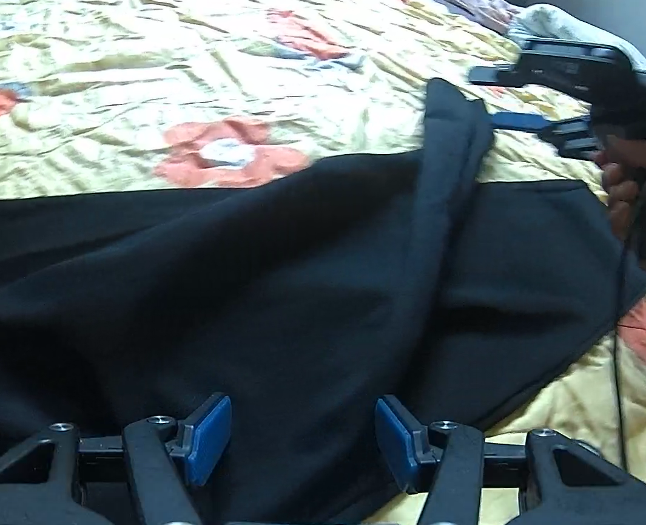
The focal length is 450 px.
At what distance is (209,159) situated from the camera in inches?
11.07

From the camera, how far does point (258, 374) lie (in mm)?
180

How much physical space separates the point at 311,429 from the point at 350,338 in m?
0.05

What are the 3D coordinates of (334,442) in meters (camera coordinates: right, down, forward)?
(0.005, 0.069, 0.165)

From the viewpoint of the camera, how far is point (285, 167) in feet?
0.96

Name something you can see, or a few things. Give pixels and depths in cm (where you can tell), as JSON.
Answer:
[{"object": "pants", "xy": [451, 145], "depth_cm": 32.8}, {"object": "yellow flowered bedspread", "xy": [136, 71], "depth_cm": 34.5}, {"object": "cable", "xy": [617, 346]}]

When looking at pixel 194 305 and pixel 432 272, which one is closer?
pixel 194 305

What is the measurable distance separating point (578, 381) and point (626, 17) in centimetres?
211.7

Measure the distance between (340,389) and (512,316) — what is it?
120 mm

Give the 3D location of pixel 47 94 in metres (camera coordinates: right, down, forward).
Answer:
(-0.220, -0.140, 0.298)

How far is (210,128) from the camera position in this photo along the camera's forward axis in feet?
1.00

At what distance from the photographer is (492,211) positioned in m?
0.31

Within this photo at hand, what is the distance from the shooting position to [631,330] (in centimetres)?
27.0

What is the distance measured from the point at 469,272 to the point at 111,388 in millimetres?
201

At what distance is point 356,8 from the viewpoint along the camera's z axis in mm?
659

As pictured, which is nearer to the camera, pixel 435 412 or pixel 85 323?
pixel 85 323

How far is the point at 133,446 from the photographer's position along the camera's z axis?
8.4cm

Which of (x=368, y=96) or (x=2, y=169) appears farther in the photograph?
(x=368, y=96)
